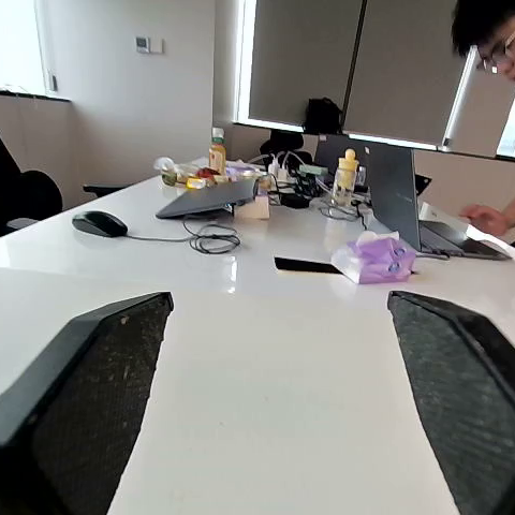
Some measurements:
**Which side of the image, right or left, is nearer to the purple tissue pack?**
Right

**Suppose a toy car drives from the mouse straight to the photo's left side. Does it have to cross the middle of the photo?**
No

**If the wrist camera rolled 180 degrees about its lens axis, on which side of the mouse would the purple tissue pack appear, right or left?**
Left

